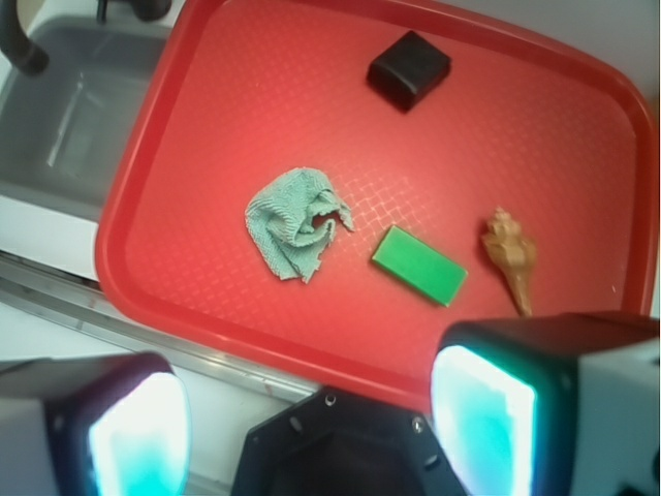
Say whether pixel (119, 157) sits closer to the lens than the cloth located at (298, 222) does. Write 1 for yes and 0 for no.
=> 0
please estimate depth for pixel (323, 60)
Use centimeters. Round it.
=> Roughly 27cm.
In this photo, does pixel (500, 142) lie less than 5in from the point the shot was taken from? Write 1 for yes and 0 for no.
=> 0
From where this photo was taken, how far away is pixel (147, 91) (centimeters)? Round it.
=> Roughly 26cm.
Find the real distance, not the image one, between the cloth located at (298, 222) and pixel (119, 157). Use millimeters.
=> Roughly 163mm.
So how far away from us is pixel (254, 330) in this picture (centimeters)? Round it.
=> Roughly 24cm.
